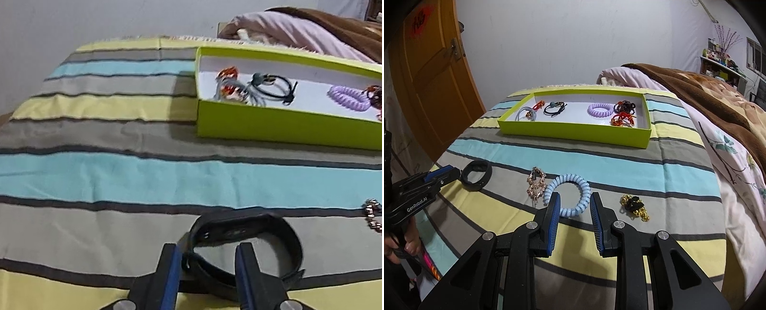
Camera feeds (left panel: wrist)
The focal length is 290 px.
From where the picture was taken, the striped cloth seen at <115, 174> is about 200 mm away.
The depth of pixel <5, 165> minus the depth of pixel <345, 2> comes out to -1536 mm.
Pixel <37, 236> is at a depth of 155 mm.
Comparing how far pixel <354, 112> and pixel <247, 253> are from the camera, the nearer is pixel <247, 253>.
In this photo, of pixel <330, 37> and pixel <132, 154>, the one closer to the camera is pixel <132, 154>.
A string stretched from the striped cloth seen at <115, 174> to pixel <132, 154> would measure 23 mm.
